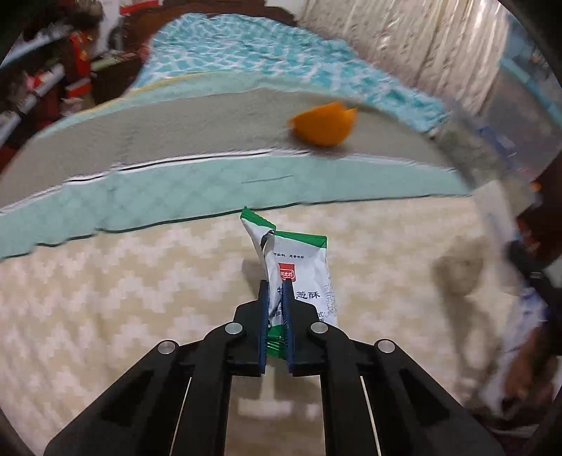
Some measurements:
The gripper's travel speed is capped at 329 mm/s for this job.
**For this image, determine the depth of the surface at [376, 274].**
0.182 metres

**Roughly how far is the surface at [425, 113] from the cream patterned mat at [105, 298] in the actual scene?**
1.105 metres

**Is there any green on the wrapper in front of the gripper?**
Yes, the wrapper has green edges.

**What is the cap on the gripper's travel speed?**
329 mm/s

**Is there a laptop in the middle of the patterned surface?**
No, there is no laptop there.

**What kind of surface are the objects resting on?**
They are on a fabric-like surface with a cream pattern and bands of teal and grey.

